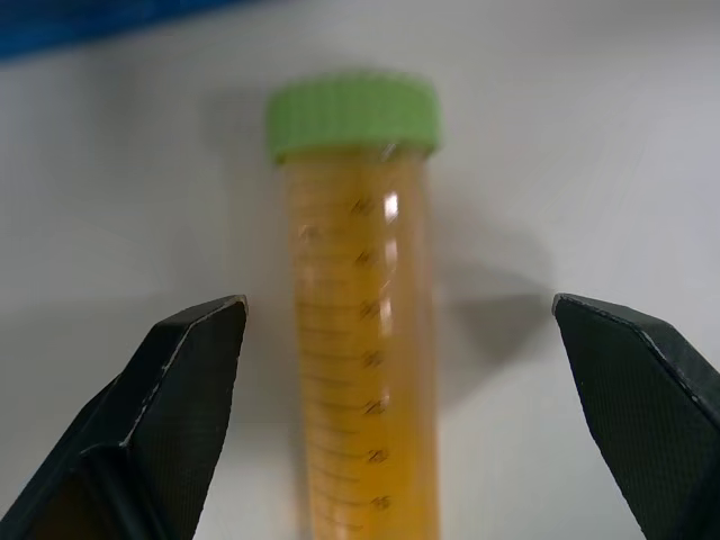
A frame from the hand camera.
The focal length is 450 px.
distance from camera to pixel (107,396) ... 0.062 m
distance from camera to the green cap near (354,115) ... 0.081 m
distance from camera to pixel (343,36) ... 0.100 m
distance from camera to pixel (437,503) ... 0.101 m
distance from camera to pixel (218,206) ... 0.103 m
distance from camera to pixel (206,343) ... 0.078 m
